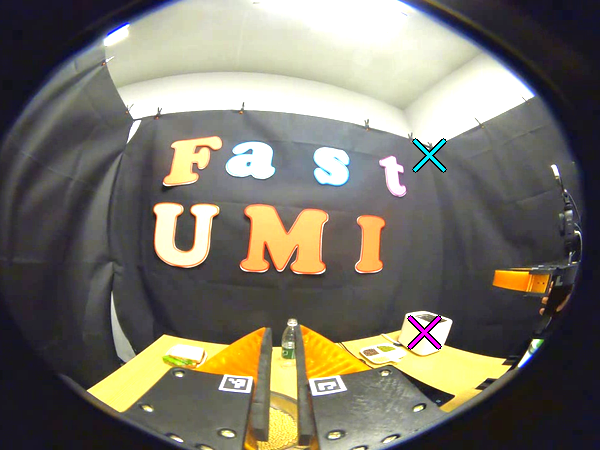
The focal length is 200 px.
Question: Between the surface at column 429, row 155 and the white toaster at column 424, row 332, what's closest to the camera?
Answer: white toaster at column 424, row 332

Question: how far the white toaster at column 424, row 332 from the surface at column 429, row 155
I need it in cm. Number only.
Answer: 110.6

